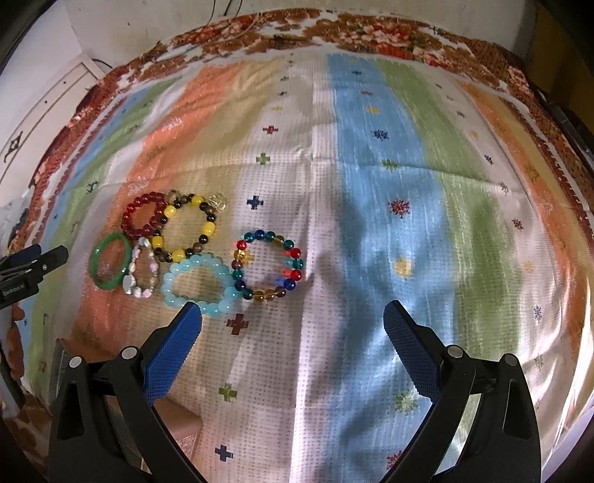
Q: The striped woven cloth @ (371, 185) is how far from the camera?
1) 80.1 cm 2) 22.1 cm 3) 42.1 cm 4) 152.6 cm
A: 2)
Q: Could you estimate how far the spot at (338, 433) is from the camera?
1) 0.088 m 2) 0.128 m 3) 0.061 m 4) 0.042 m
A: 2)
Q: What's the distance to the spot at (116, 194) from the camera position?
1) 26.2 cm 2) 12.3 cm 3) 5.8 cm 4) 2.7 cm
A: 1)
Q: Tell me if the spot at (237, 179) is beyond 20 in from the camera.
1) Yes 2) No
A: 2)
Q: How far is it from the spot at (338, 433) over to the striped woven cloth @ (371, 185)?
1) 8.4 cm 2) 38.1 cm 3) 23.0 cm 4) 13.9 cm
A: 3)
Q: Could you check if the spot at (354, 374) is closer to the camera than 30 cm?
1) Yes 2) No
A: 1)
